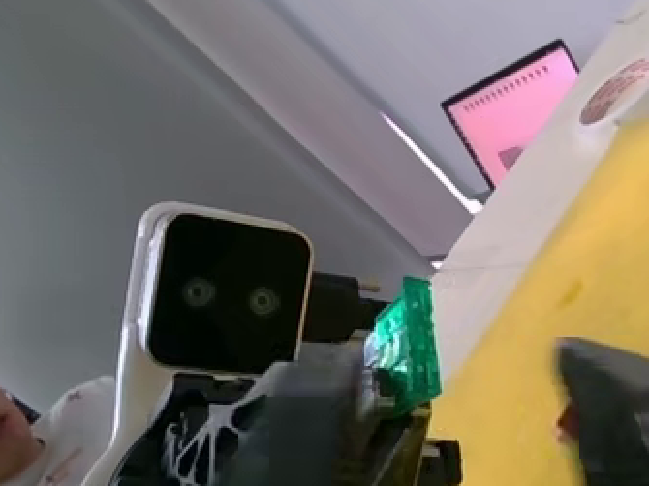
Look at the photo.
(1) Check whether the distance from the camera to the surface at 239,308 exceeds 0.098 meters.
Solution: Yes
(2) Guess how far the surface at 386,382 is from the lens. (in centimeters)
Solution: 10.2 centimeters
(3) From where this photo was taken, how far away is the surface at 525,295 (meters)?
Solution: 0.538 meters
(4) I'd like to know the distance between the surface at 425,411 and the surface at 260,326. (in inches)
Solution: 4.8 inches
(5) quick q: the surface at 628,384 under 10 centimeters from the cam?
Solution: Yes
